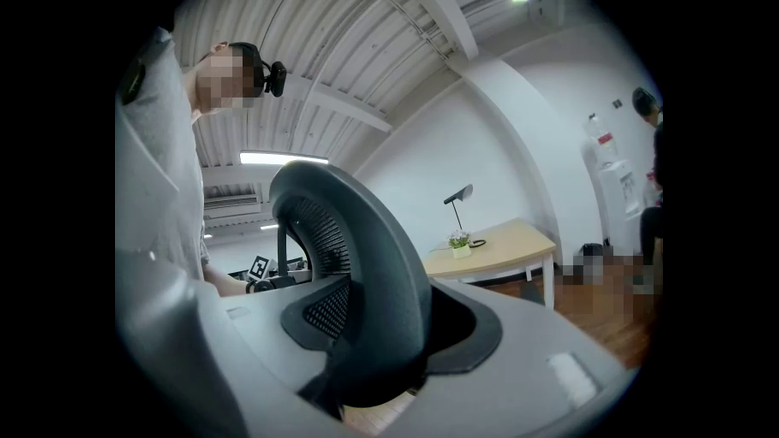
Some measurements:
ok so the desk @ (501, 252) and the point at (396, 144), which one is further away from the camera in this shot point at (396, 144)
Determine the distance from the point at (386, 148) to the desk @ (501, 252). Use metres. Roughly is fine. 2.1
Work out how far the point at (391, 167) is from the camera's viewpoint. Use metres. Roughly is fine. 2.1
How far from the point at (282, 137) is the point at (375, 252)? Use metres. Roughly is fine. 2.4
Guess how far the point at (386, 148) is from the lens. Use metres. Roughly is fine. 2.1
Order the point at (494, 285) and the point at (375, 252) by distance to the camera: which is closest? point at (375, 252)
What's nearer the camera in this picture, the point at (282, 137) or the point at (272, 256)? point at (282, 137)
